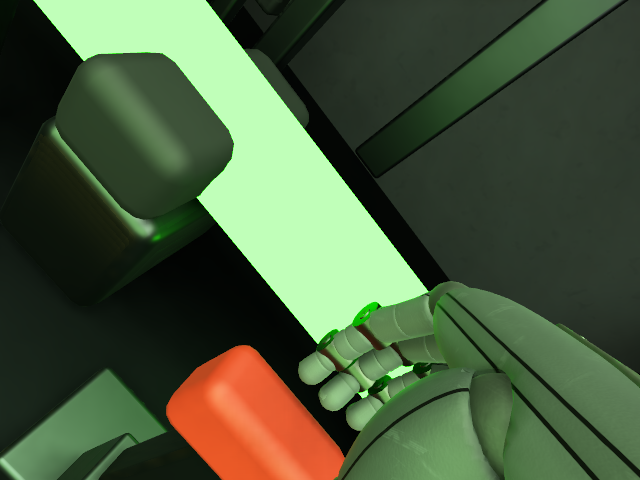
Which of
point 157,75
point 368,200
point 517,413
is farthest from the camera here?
point 368,200

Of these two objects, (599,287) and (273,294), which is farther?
(599,287)

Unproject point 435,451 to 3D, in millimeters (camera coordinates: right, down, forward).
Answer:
(21, 38, 70)

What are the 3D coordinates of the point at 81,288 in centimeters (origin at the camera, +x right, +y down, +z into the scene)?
(-19.1, 3.9, 31.5)

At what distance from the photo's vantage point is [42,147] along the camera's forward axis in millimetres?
261

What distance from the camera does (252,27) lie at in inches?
34.21

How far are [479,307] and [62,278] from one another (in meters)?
0.334

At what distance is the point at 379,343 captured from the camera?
0.146 m

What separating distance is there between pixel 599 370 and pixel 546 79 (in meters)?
1.712

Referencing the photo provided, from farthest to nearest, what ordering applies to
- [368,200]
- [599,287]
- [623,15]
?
[599,287], [623,15], [368,200]

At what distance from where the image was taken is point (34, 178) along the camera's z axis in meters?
0.278

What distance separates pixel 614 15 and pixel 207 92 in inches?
64.05

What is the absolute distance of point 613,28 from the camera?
1.325m

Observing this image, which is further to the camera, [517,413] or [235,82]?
[235,82]

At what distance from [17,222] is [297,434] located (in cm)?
29.4

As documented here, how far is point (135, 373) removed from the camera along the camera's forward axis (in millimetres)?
350

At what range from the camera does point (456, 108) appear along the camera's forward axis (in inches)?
32.05

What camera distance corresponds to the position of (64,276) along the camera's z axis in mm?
317

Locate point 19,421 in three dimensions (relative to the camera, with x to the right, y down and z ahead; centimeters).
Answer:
(-21.3, 12.9, 27.9)

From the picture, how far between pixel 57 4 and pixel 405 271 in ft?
0.990

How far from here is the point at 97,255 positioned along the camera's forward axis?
28.9 centimetres

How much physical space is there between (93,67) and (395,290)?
0.233 meters

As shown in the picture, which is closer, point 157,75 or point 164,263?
point 157,75
